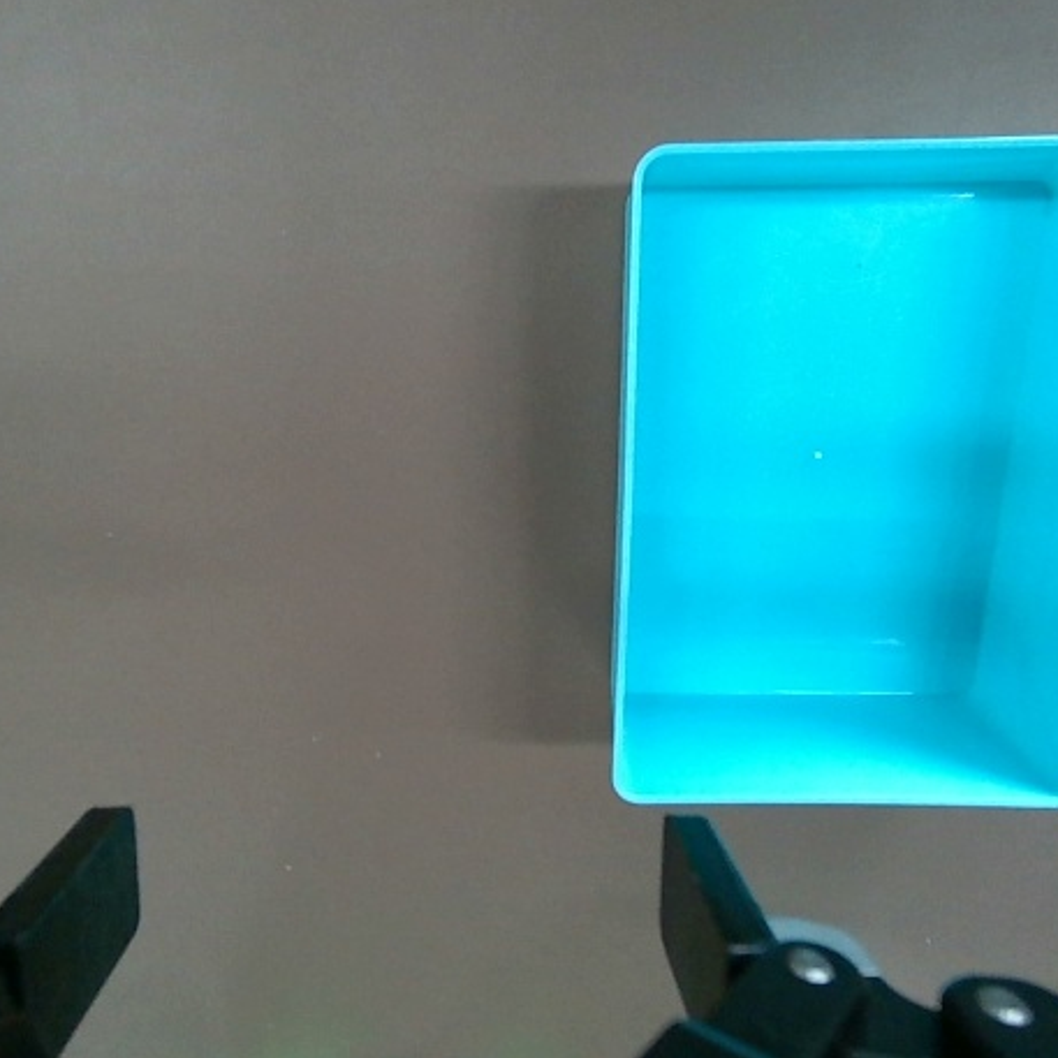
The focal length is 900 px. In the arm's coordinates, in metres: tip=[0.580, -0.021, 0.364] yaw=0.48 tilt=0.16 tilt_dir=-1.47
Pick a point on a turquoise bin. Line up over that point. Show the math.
Turquoise bin: at (906, 348)
Where the gripper would land: (478, 447)
Offset right in the image ≈ 0.235 m
Offset up in the image ≈ 0.056 m
Image right, in the arm's axes = (cos(yaw), sin(yaw)) = (cos(0.48), sin(0.48)) = (0.887, 0.462)
Image up, in the arm's axes = (-sin(yaw), cos(yaw)) = (-0.462, 0.887)
Move = offset right × image right + offset up × image up = 0.235 × (0.887, 0.462) + 0.056 × (-0.462, 0.887) = (0.183, 0.158) m
Goal = tip + move = (0.580, -0.021) + (0.183, 0.158) = (0.763, 0.137) m
Length of the move = √(0.183² + 0.158²) = 0.242 m
Lined up before moving (within 0.02 m)? 0.242 ≥ 0.02, so no
